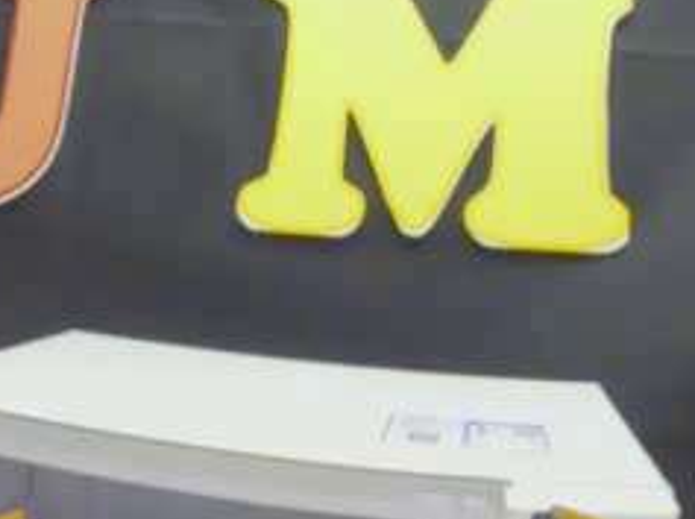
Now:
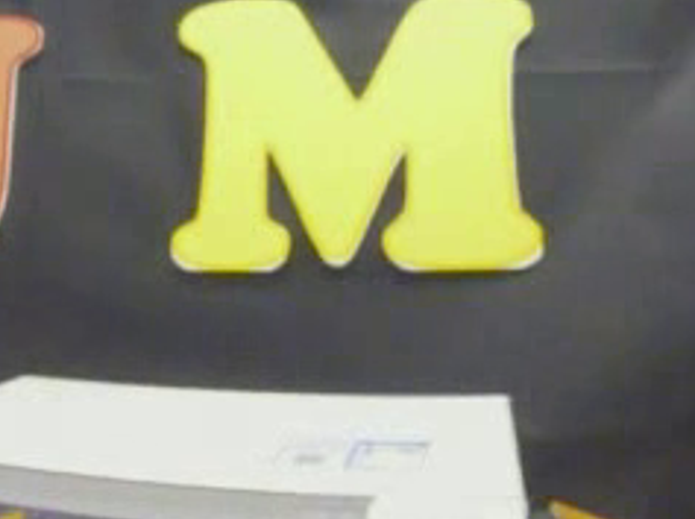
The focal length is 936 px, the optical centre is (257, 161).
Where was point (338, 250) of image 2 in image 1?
[416, 220]
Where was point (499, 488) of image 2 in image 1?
[629, 477]
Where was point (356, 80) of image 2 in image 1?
[446, 44]
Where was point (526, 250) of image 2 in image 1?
[611, 235]
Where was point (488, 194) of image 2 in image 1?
[576, 174]
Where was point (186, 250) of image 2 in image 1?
[252, 208]
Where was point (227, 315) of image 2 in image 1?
[288, 279]
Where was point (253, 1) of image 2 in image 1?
out of view
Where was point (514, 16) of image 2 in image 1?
out of view
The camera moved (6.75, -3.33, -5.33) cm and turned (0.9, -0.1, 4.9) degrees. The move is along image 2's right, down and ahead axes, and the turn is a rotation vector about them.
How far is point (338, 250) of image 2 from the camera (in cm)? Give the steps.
Same point in image 1: (416, 220)
Lens distortion: too large to triangulate
Depth by eye: about 82.6 cm
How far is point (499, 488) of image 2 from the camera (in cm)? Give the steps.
Same point in image 1: (629, 477)
Lens distortion: too large to triangulate
Depth by eye: about 45.2 cm
